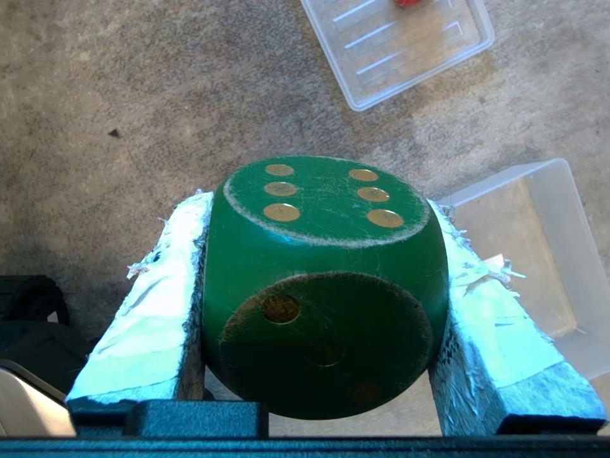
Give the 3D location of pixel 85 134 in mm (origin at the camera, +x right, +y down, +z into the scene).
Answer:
(-272, -117, 493)

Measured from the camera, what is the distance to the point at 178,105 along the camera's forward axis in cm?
49.2

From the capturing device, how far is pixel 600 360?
51.5cm

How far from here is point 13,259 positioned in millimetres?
518

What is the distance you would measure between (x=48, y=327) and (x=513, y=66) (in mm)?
573

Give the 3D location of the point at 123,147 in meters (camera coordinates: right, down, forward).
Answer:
(-0.226, -0.101, 0.499)

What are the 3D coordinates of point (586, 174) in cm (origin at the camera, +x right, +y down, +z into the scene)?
(34.5, -6.7, 53.1)

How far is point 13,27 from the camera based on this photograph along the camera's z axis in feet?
1.528

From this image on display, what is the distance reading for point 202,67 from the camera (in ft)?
1.593

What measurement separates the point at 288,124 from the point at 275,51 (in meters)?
0.085

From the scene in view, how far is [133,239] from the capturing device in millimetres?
520

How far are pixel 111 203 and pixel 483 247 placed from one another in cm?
47.6

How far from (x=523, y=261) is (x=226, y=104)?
0.424 meters

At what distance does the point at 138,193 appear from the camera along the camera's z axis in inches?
20.06

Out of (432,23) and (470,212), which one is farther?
(470,212)

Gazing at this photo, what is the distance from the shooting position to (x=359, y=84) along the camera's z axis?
0.492m

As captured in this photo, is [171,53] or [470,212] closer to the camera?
[171,53]

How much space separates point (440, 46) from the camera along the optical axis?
0.486 meters

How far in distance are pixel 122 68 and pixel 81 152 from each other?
11.5 centimetres

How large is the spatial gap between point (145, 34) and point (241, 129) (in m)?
0.157
